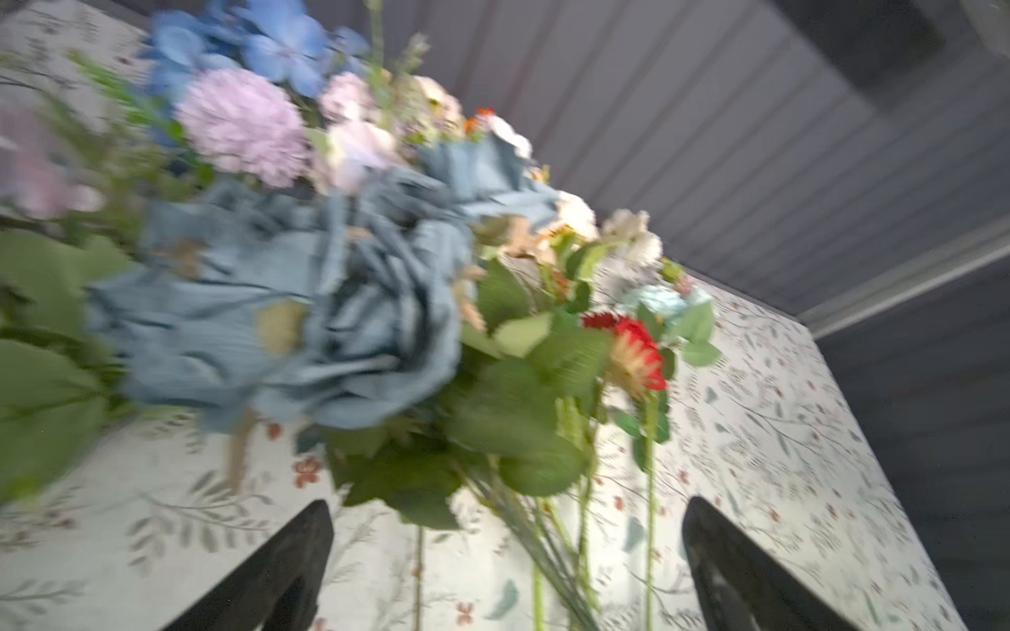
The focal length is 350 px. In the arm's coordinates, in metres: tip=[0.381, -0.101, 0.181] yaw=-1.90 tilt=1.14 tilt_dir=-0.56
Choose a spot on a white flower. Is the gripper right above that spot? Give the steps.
White flower: pixel (363, 145)
Going straight down, the gripper lands at: (379, 560)
Error right in the image ≈ -0.067 m
Error up in the image ≈ 0.166 m
Image right, in the arm's axes = (cos(yaw), sin(yaw)) = (cos(-1.90), sin(-1.90)) = (-0.323, -0.946)
Image up, in the arm's axes = (-sin(yaw), cos(yaw)) = (0.946, -0.323)
Move = error right × image right + error up × image up = -0.067 × (-0.323, -0.946) + 0.166 × (0.946, -0.323) = (0.179, 0.010) m
Target = tip + move = (0.381, -0.101) + (0.179, 0.010) = (0.560, -0.091) m
Distance to move = √(0.179² + 0.010²) = 0.179 m
Lined up (within 0.02 m)? 0.179 ≥ 0.02, so no
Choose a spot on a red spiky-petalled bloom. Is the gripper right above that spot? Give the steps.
Red spiky-petalled bloom: pixel (636, 360)
Going straight down, the gripper lands at: (379, 560)
Error right in the image ≈ 0.191 m
Error up in the image ≈ 0.144 m
Image right, in the arm's axes = (cos(yaw), sin(yaw)) = (cos(-1.90), sin(-1.90)) = (-0.323, -0.946)
Image up, in the arm's axes = (-sin(yaw), cos(yaw)) = (0.946, -0.323)
Move = error right × image right + error up × image up = 0.191 × (-0.323, -0.946) + 0.144 × (0.946, -0.323) = (0.075, -0.227) m
Target = tip + move = (0.381, -0.101) + (0.075, -0.227) = (0.456, -0.328) m
Distance to move = √(0.075² + (-0.227)²) = 0.239 m
Lined up (within 0.02 m)? 0.239 ≥ 0.02, so no
